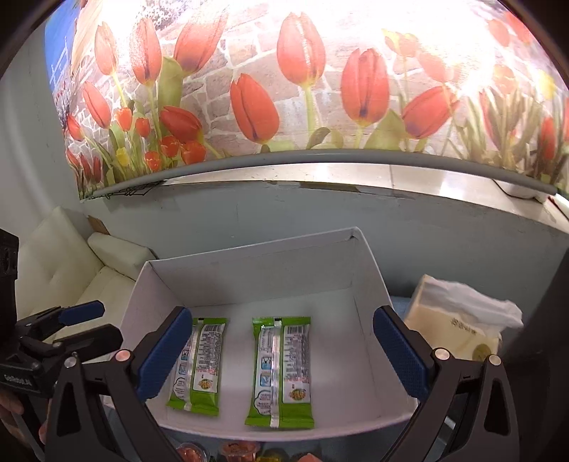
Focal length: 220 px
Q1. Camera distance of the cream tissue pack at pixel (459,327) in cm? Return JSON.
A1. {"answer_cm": 15.7}

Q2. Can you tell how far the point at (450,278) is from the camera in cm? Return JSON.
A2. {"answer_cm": 32.3}

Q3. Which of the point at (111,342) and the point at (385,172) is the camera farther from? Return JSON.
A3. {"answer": "point at (385,172)"}

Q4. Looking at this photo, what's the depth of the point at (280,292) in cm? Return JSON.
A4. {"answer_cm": 30.9}

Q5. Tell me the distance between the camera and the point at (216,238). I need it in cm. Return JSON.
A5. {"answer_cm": 50.7}

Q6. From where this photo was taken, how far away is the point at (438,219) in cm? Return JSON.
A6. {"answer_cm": 26.7}

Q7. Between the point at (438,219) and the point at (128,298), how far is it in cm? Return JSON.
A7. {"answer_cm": 101.9}

